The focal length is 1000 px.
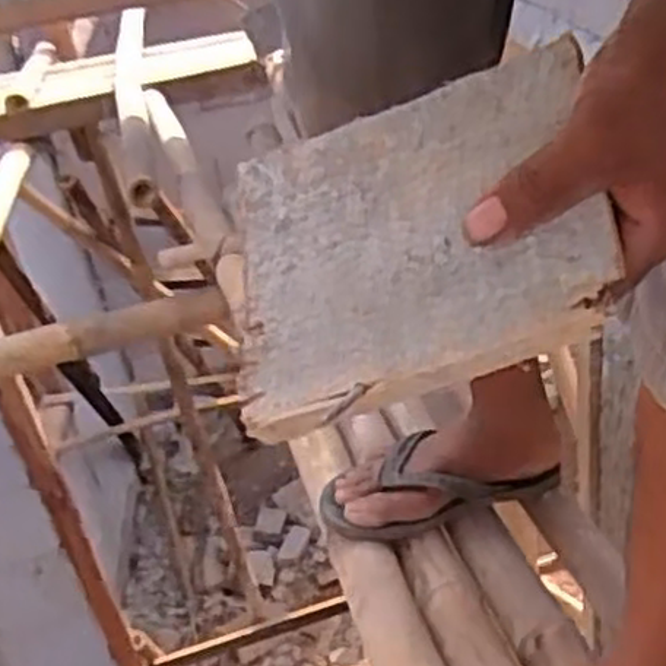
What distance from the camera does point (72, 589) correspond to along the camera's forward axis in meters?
2.702

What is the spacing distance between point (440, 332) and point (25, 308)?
247.5 cm

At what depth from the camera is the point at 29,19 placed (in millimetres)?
2179

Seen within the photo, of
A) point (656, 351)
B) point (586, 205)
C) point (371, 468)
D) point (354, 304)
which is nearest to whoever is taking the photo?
point (586, 205)

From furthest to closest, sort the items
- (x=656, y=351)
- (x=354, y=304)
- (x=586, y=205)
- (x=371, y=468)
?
(x=371, y=468) → (x=656, y=351) → (x=354, y=304) → (x=586, y=205)

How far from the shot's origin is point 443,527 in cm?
93.6

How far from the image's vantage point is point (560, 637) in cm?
80.3

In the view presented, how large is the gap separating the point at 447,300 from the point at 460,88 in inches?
4.21

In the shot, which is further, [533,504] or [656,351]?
[533,504]

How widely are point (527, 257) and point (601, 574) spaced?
60.6 cm

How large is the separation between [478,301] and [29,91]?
2.470 m

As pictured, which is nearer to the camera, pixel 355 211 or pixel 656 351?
pixel 355 211

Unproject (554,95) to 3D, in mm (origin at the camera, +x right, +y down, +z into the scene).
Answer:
(93, -97, 420)

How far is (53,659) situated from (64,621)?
10.4 cm

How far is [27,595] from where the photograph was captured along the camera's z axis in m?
2.580

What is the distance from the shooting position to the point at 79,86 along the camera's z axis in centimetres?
271.6

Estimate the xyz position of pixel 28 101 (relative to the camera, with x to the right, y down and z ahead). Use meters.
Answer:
(-0.714, -0.540, 2.595)

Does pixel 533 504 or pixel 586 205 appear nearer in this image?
pixel 586 205

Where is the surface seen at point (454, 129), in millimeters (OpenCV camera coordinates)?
(54, -87, 442)

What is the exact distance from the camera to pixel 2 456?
8.409 feet

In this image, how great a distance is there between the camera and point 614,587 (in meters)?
0.883

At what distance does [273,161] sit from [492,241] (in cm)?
13.4

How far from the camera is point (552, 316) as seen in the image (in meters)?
0.373
